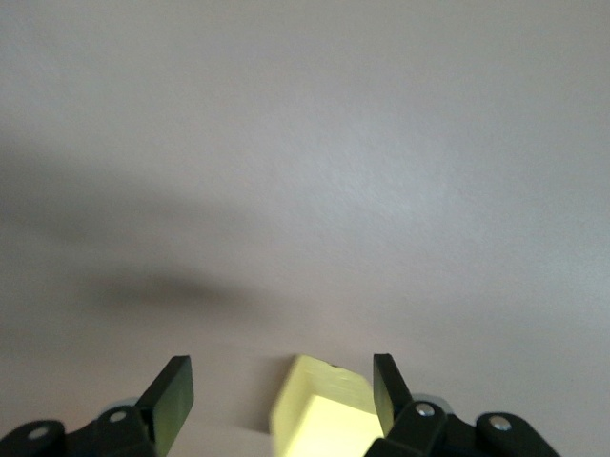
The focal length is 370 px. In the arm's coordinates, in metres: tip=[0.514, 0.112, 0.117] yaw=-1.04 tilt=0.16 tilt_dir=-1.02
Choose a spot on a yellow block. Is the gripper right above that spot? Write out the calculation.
Yellow block: at (322, 413)
Spot straight below the gripper: (266, 291)
Error right in the picture ≈ 0.031 m
Error up in the picture ≈ -0.068 m
Picture right, in the arm's axes = (cos(yaw), sin(yaw)) = (cos(-1.04), sin(-1.04)) = (0.506, -0.862)
Picture up, in the arm's axes = (-sin(yaw), cos(yaw)) = (0.862, 0.506)
Move = error right × picture right + error up × picture up = 0.031 × (0.506, -0.862) + (-0.068) × (0.862, 0.506) = (-0.043, -0.061) m
Goal = tip + move = (0.514, 0.112) + (-0.043, -0.061) = (0.471, 0.051) m
Distance to move = √((-0.043)² + (-0.061)²) = 0.075 m
Lined up (within 0.02 m)? 0.075 ≥ 0.02, so no
